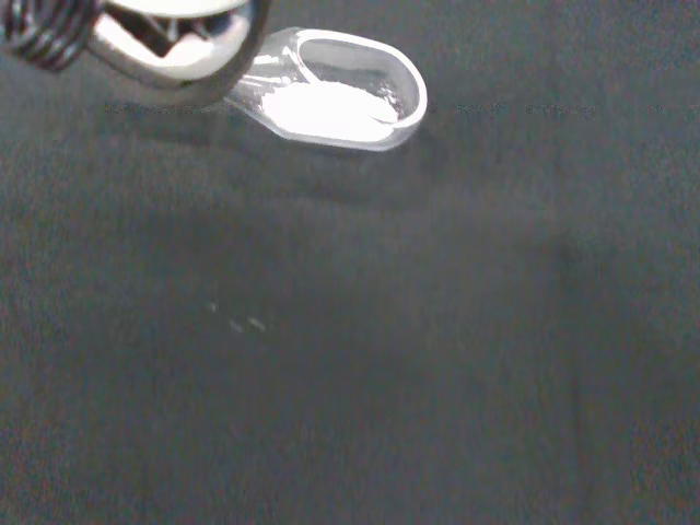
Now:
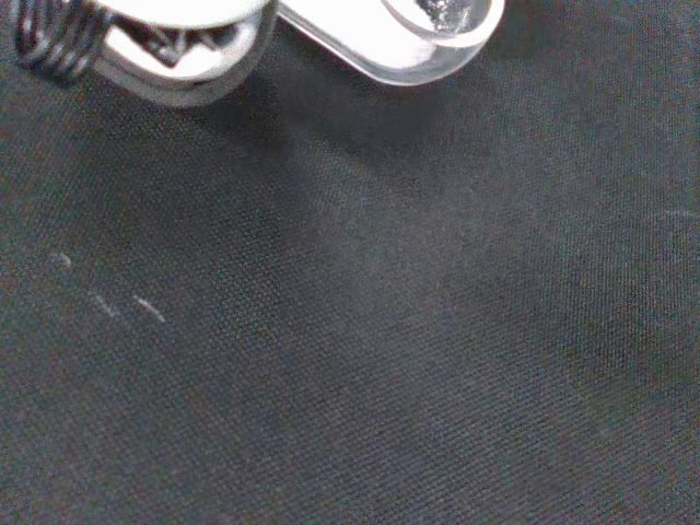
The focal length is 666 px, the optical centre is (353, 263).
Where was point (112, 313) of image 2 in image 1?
[240, 330]
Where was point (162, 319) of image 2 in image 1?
[265, 329]
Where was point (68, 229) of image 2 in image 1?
[211, 291]
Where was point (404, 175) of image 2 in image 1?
[381, 227]
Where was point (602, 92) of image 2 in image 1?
[497, 149]
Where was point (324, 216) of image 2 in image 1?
[339, 259]
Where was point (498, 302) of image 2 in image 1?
[442, 289]
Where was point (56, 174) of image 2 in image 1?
[199, 264]
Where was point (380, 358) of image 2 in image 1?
[380, 330]
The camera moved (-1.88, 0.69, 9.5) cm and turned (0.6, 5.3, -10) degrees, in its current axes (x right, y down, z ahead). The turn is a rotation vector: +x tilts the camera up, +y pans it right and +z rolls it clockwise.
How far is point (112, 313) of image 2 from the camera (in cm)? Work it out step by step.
In image 1: (240, 330)
Lens distortion: small
Corrected for the turn = (240, 330) rotated by (-0.6, -5.3, 10) degrees = (165, 312)
Shift in x = 165 - 112 = 53 px
Pixels from centre = 165 - 353 = -188 px
Depth = (focal length * move right - pixels from centre * move ahead) / shift = (666 * (-1.88) - (-188) * 9.5) / 53 = (-1252.08 - (-1786)) / 53 = 533.92 / 53 = 10.1 cm
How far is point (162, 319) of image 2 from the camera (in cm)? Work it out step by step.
In image 1: (265, 329)
Lens distortion: small
Corrected for the turn = (265, 329) rotated by (-0.6, -5.3, 10) degrees = (191, 315)
Shift in x = 191 - 162 = 29 px
Pixels from centre = 191 - 353 = -162 px
Depth = (focal length * move right - pixels from centre * move ahead) / shift = (666 * (-1.88) - (-162) * 9.5) / 29 = (-1252.08 - (-1539)) / 29 = 286.92 / 29 = 9.9 cm
